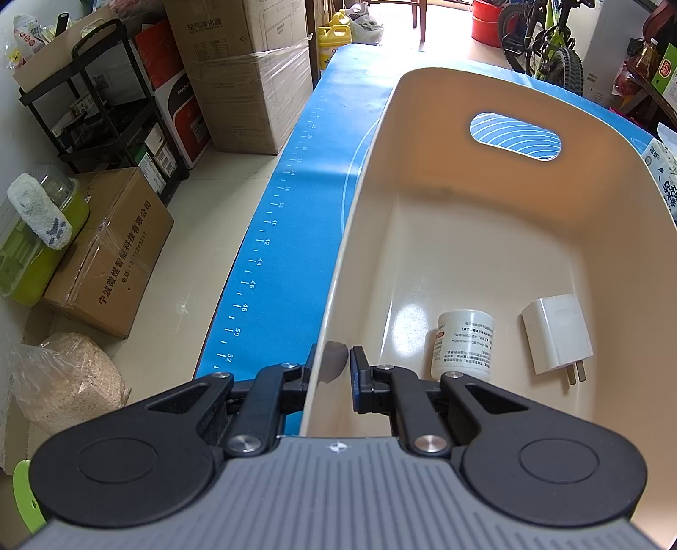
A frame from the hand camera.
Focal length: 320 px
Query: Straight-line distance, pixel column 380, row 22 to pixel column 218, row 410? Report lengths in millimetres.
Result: Estimated: 1757 millimetres.
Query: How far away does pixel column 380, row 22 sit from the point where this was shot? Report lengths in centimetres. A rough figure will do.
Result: About 121 centimetres from the camera.
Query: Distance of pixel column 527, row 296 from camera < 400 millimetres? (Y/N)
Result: Y
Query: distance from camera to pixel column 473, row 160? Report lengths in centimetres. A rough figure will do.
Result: I'd say 23 centimetres.
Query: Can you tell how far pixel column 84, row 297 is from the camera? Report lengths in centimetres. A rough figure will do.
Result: Depth: 51 centimetres.
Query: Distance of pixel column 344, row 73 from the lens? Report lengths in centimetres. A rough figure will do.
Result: Estimated at 38 centimetres.
